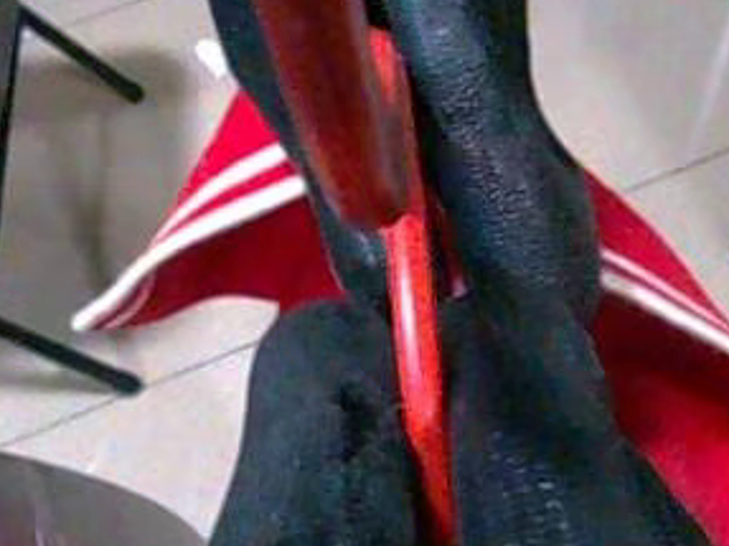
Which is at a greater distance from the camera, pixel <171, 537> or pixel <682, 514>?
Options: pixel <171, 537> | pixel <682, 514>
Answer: pixel <171, 537>
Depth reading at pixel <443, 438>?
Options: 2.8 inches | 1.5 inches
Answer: 2.8 inches
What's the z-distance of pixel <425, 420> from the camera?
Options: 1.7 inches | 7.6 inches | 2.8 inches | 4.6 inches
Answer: 2.8 inches
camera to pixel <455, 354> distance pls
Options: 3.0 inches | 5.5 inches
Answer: 3.0 inches
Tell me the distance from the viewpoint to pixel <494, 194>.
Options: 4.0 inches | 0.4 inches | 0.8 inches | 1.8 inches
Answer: 4.0 inches
